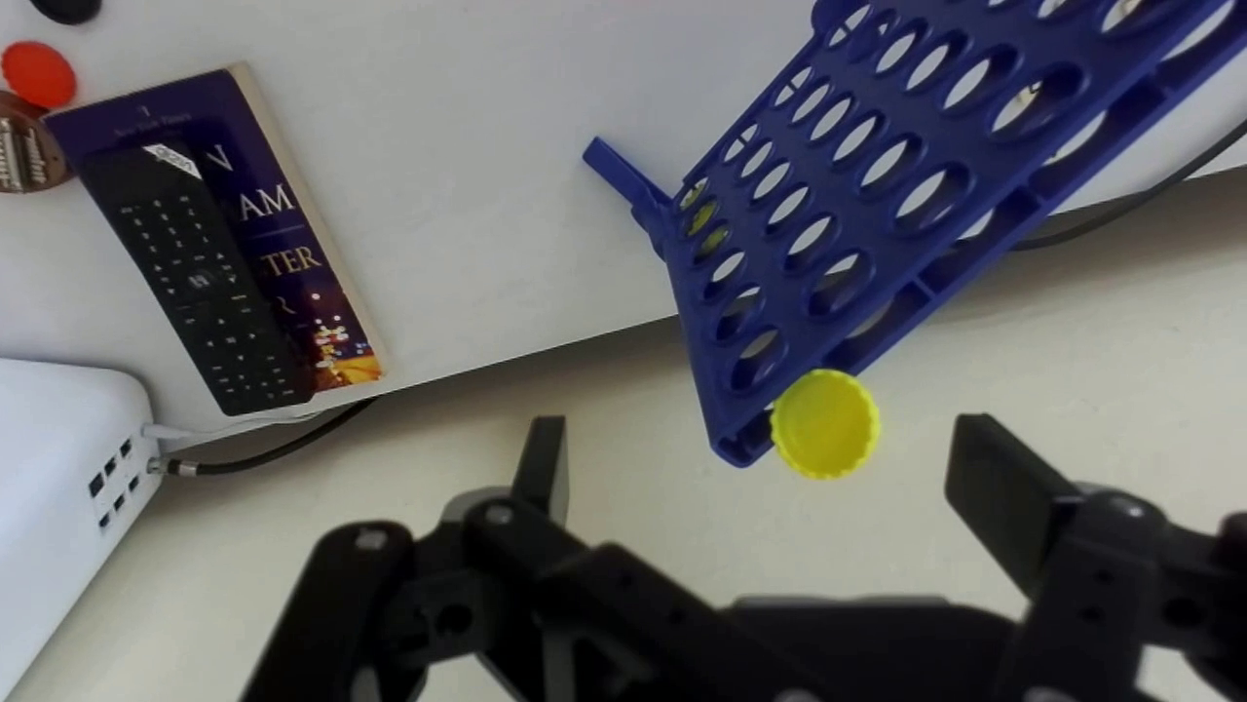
### Say the depth of the book. A rough figure will do.
Around 40cm

### What's the yellow disc's width? A rough figure will do.
Around 3cm

### From the black remote at (201, 277), how far is the yellow disc at (824, 424)? A rough figure will do.
Around 34cm

### How far away does the yellow disc sit from the point where this was shot? A rough figure will do.
Around 20cm

